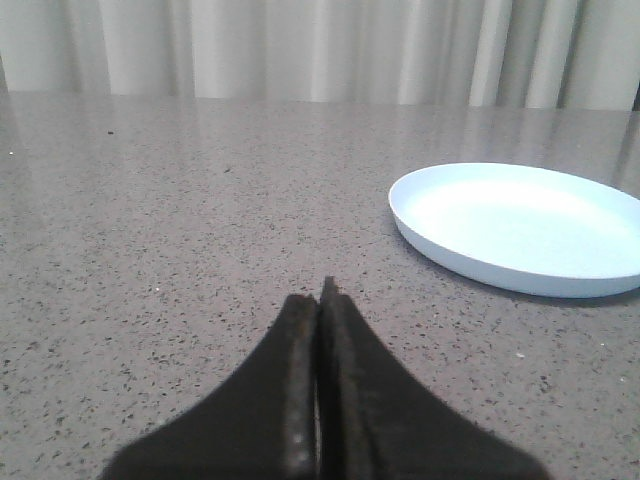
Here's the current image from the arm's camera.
<question>how much further back is the surface at (495, 239) compared to the surface at (321, 332)
Tell me briefly.</question>
<answer>Something like 23.0 cm.</answer>
